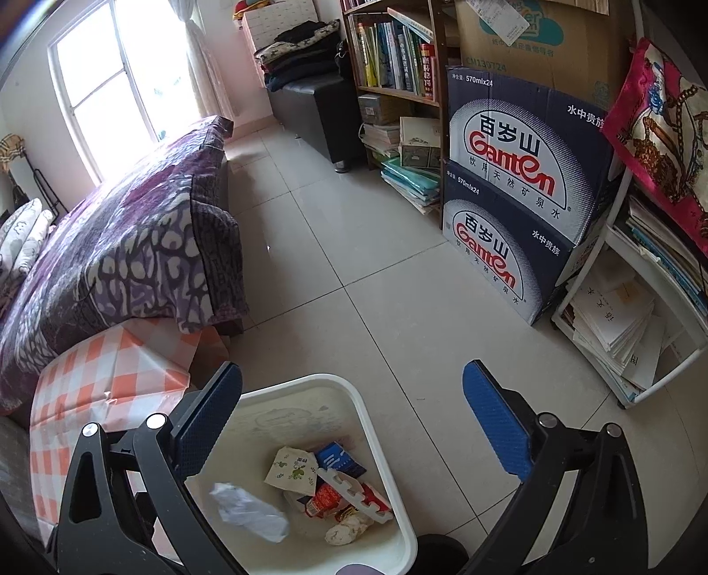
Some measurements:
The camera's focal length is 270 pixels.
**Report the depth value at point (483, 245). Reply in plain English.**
Point (483, 245) is at a depth of 22.7 inches.

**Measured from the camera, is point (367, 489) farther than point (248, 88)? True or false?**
False

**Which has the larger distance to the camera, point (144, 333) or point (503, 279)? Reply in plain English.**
In terms of distance to the camera, between point (144, 333) and point (503, 279) the larger belongs to point (503, 279).

